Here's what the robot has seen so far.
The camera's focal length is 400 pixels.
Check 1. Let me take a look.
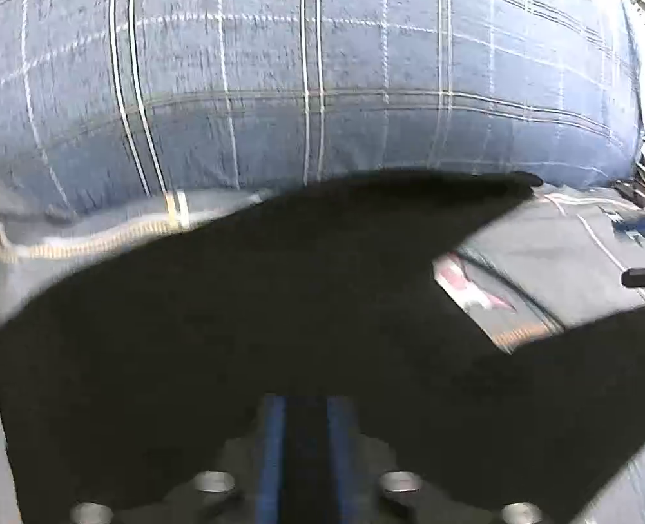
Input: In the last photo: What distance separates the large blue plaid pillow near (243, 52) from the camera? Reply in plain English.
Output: About 29.1 centimeters.
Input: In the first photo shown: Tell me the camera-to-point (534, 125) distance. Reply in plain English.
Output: About 46.5 centimeters.
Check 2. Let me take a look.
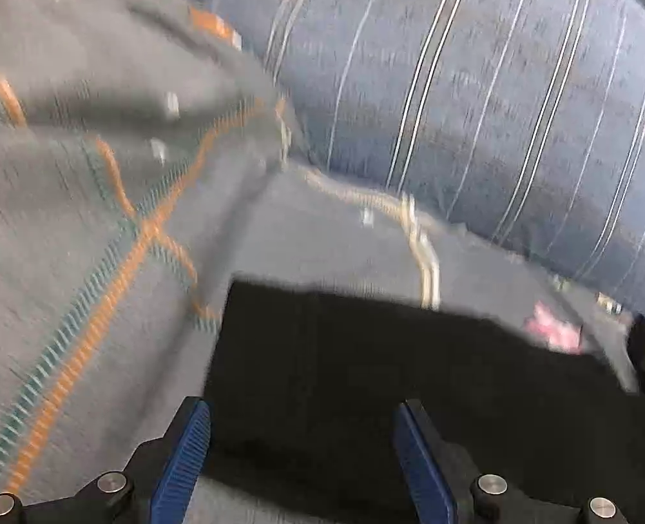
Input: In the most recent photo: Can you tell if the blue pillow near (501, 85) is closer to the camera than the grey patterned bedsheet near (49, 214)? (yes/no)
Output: no
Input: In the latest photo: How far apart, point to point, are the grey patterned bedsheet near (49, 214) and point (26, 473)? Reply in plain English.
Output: It's about 10.9 centimeters.
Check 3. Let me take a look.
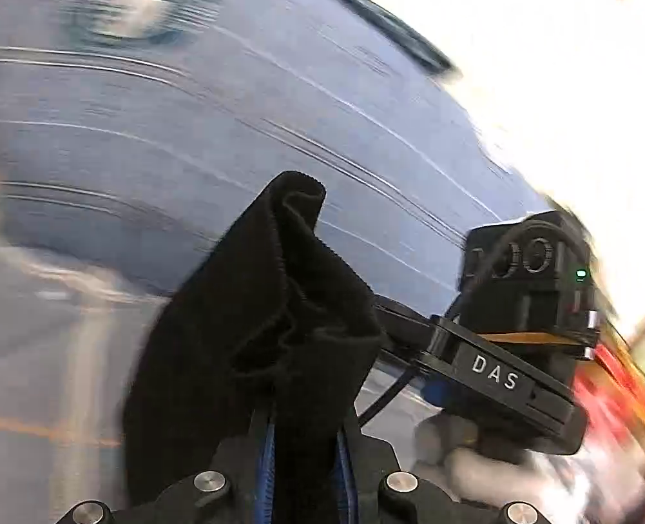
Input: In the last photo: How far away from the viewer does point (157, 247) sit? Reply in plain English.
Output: Approximately 43.8 centimeters.
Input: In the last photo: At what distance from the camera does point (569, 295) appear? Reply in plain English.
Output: The camera is 16.4 centimeters from point (569, 295).
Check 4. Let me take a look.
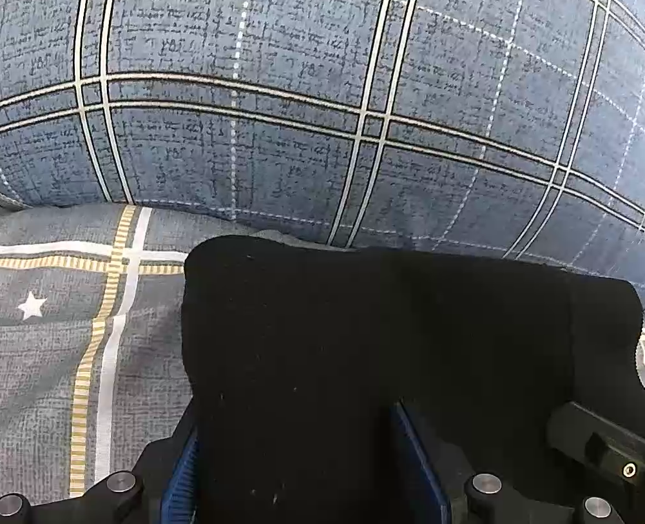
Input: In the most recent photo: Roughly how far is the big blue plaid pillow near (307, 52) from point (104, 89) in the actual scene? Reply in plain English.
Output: Around 10.8 centimeters.
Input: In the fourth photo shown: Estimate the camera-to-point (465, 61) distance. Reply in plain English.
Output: Depth: 20.8 centimeters.
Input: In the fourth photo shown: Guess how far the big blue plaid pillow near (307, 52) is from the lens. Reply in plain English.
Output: About 19.1 centimeters.
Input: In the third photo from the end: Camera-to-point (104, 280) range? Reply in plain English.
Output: Estimated at 16.3 centimeters.
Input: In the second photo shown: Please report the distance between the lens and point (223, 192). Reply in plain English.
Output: Roughly 28.3 centimeters.
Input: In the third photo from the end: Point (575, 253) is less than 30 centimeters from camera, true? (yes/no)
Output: no
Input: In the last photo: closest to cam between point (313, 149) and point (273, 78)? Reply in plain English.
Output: Point (273, 78), it seems.
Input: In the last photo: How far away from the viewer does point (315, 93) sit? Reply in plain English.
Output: Depth: 20.3 centimeters.
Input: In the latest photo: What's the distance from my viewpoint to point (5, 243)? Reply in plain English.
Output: About 17.8 centimeters from the camera.
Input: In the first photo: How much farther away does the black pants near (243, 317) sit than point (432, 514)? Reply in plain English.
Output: My estimate is 16.4 centimeters.
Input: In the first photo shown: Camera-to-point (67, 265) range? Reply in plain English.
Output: Point (67, 265) sits about 24.8 centimeters away.
